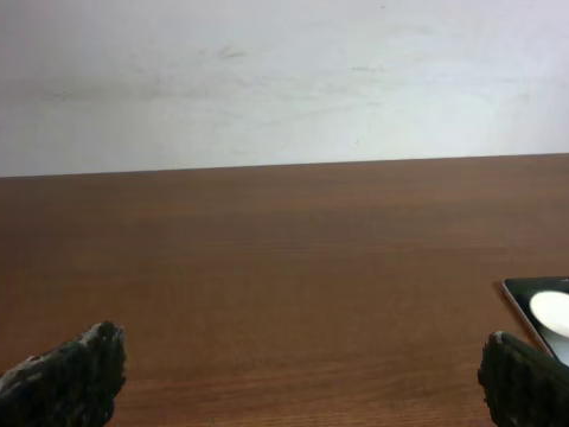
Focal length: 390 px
Input: Can you tell how far the surface at column 398, row 133 is from the camera?
A: 605 millimetres
B: 1180 millimetres
Output: A: 605 millimetres
Input: Which is at a greater distance from the camera, the surface at column 441, row 224 or the surface at column 195, row 318?
A: the surface at column 195, row 318
B: the surface at column 441, row 224
Output: B: the surface at column 441, row 224
Input: Tell me if the surface at column 345, row 89 is nearer to the camera than 300 millimetres.
A: Yes
B: No
Output: B: No
